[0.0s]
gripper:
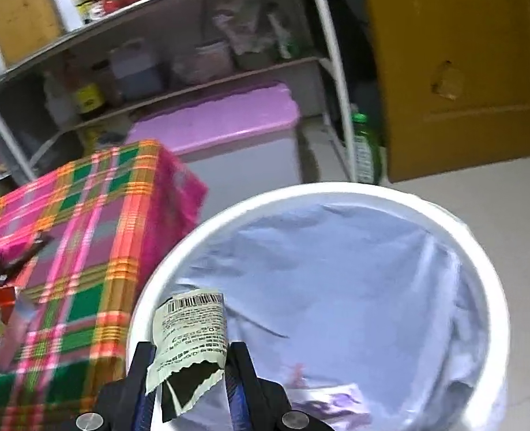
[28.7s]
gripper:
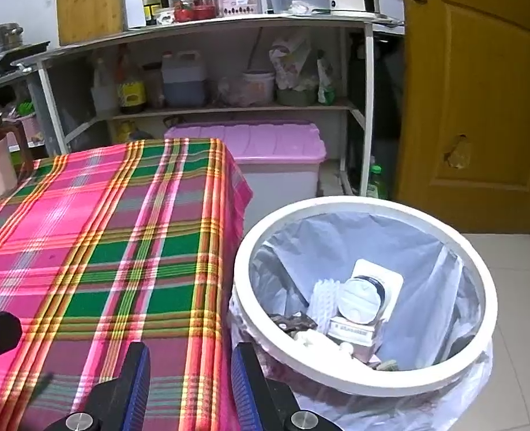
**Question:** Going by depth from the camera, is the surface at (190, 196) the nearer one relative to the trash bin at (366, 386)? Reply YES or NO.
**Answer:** NO

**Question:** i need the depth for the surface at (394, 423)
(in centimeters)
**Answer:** 22.8

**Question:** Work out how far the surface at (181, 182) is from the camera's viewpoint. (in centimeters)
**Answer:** 46.3

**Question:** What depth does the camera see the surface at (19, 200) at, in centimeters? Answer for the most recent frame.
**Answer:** 45.5

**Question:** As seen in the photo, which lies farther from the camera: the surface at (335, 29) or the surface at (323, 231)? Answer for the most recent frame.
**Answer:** surface at (335, 29)

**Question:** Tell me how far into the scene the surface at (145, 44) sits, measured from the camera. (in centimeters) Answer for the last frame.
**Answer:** 121.0

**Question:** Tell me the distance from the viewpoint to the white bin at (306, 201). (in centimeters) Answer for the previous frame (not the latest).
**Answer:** 30.4

